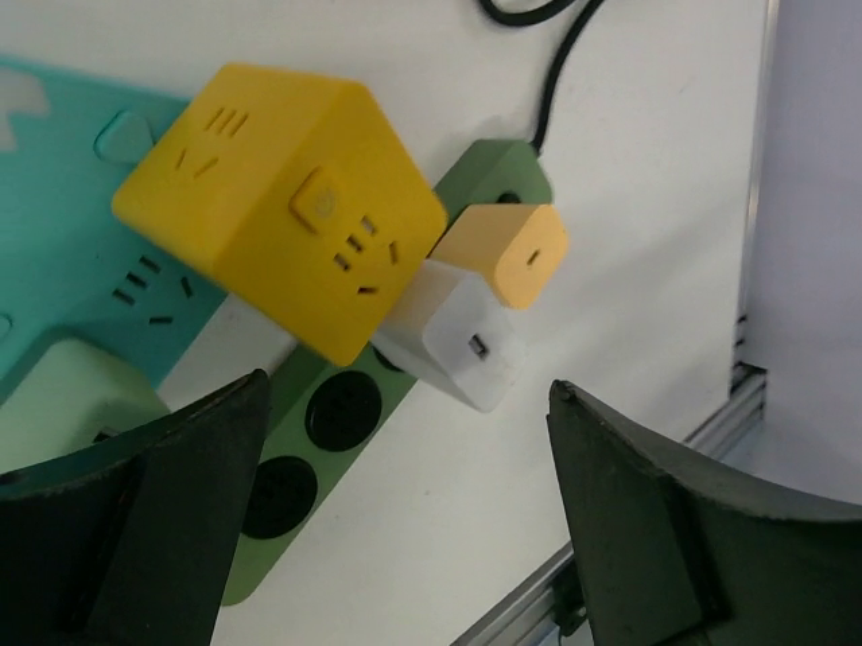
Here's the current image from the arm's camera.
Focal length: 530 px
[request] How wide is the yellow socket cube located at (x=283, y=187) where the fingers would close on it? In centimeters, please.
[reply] 6.1 centimeters
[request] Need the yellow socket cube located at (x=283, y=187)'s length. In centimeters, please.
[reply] 8.8 centimeters
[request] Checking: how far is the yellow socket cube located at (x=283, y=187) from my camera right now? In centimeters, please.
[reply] 12.6 centimeters
